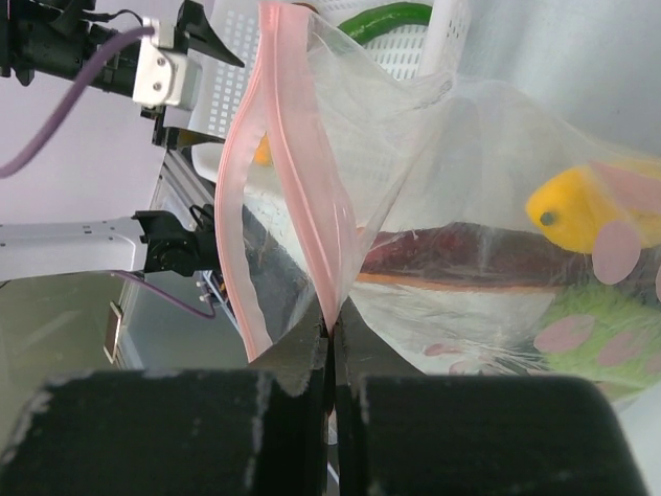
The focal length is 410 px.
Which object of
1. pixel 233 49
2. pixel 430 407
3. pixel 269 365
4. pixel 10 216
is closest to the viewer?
pixel 430 407

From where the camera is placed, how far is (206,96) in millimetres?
556

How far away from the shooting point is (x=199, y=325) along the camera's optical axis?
0.76m

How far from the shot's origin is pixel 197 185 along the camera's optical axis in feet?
2.50

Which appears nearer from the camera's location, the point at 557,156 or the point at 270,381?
the point at 270,381

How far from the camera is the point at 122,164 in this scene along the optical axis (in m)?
0.81

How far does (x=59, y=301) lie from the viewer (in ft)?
6.08

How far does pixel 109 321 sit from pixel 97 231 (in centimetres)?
67.2

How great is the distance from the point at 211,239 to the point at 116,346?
0.60m

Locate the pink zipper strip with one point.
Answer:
(311, 216)

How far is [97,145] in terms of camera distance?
2.490ft

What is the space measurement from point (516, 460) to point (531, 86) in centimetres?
39.7

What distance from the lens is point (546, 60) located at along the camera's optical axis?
0.35 metres

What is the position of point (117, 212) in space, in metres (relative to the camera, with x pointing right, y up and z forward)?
(-0.450, 0.074, 0.866)

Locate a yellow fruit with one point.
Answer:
[574,211]

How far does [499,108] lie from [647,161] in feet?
0.40

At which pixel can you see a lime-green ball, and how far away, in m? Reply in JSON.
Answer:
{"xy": [589, 330], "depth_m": 0.271}

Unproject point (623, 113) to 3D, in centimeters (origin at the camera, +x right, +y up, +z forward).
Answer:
(22.5, 10.3, 30.8)

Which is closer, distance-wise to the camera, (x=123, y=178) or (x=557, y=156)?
(x=557, y=156)

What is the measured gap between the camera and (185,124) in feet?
1.33
